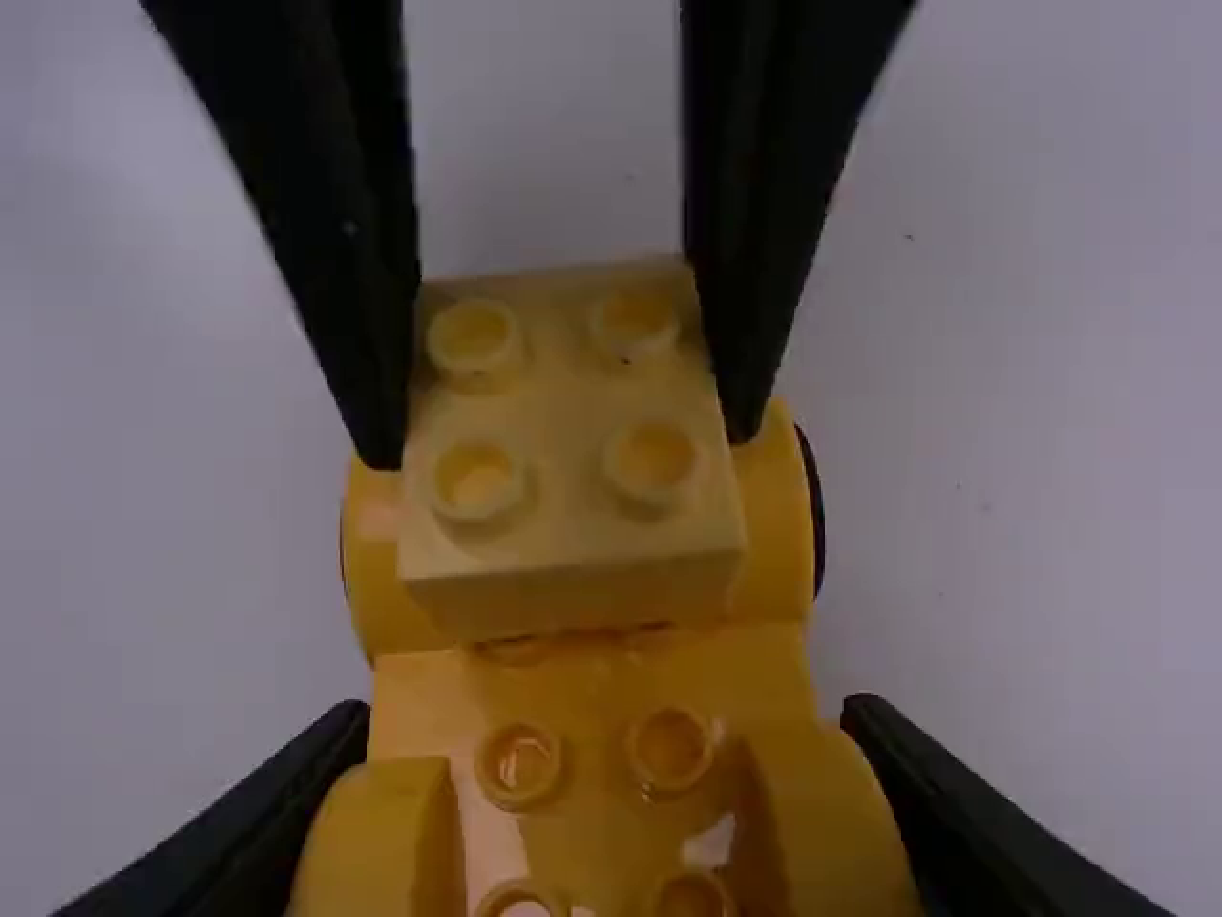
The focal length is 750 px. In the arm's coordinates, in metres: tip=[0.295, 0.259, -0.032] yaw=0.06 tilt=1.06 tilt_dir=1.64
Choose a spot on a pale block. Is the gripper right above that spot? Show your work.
Pale block: at (571, 447)
Spot straight below the gripper: (618, 741)
Gap right in the image ≈ -0.004 m
Gap up in the image ≈ 0.018 m
Image right, in the arm's axes = (cos(yaw), sin(yaw)) = (cos(0.06), sin(0.06)) = (0.998, 0.060)
Image up, in the arm's axes = (-sin(yaw), cos(yaw)) = (-0.060, 0.998)
Move = gap right * image right + gap up * image up = -0.004 * (0.998, 0.060) + 0.018 * (-0.060, 0.998) = (-0.005, 0.018) m
New position = tip + move = (0.295, 0.259) + (-0.005, 0.018) = (0.290, 0.277) m
Distance to move = sqrt((-0.005)^2 + 0.018^2) = 0.019 m
Lined up (within 0.02 m)? 0.019 < 0.02, so yes
